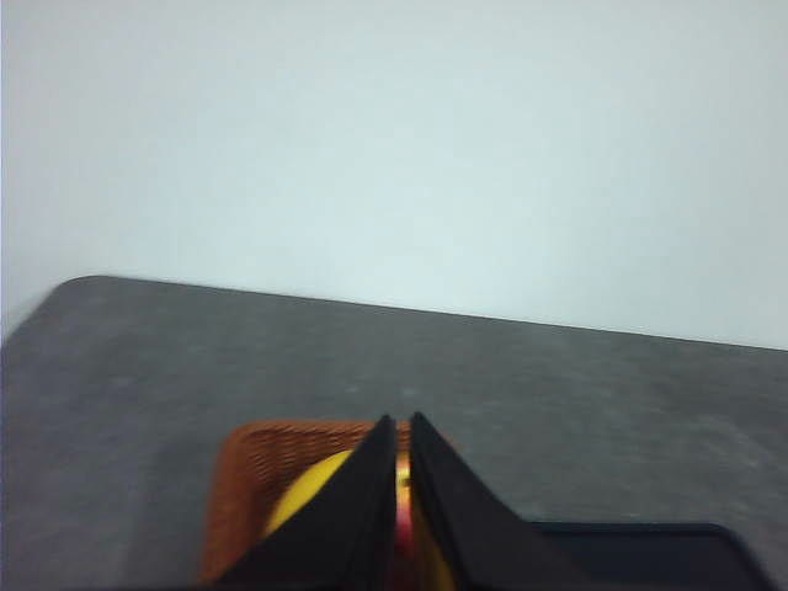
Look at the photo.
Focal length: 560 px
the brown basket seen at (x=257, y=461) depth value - 0.454 meters
